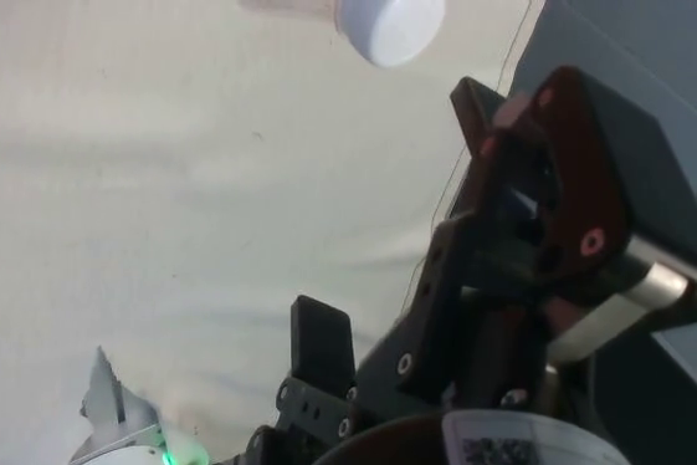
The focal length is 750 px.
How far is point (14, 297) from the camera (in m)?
0.59
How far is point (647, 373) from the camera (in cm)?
132.8
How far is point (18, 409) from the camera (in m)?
0.71
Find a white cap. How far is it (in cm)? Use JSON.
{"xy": [388, 25], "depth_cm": 23.9}
